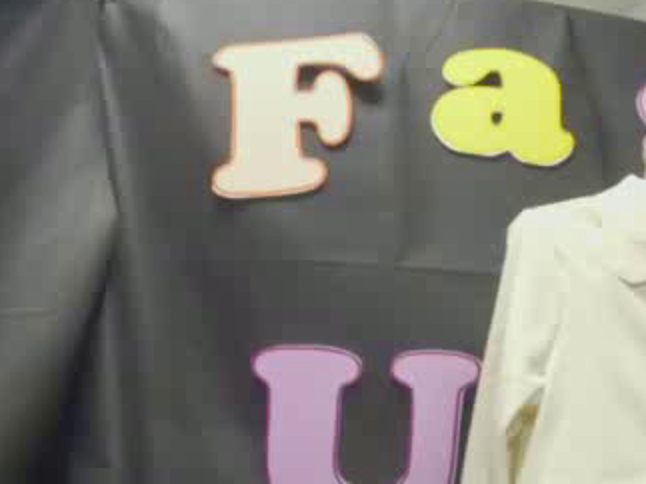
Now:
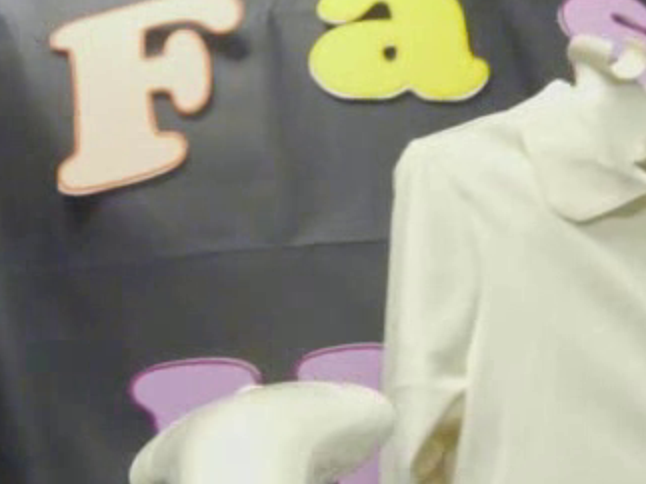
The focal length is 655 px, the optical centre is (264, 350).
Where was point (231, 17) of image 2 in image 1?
[372, 67]
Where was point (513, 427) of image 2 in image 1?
[571, 414]
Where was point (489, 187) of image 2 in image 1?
[574, 251]
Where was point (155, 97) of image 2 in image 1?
[302, 126]
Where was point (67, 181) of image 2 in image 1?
[220, 184]
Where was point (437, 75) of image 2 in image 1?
[531, 141]
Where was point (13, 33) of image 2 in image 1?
[177, 44]
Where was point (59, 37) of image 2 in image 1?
[221, 57]
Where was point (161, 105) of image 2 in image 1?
[307, 133]
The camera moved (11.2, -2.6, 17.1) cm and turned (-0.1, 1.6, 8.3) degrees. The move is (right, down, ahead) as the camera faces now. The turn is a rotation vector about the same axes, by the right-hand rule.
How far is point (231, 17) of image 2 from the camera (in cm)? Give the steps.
Same point in image 1: (372, 67)
Lens distortion: too large to triangulate
Depth by eye ≈ 78.3 cm
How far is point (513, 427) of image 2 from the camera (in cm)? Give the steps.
Same point in image 1: (571, 414)
Lens distortion: too large to triangulate
Depth by eye ≈ 35.2 cm
